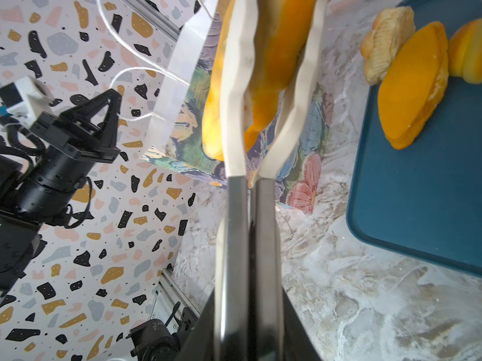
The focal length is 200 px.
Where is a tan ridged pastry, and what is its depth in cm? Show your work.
Pixel: (383, 44)
Endpoints: (369, 31), (398, 51)
Size in pixels = sqrt((398 - 369)^2 + (51 - 31)^2) = 35 px
Physical size ≈ 4.7 cm
Distance = focal length * physical size / size in pixels = 200 * 4.7 / 35 = 26.9 cm
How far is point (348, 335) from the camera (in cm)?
27.2
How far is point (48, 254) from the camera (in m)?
0.534
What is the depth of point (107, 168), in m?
0.605
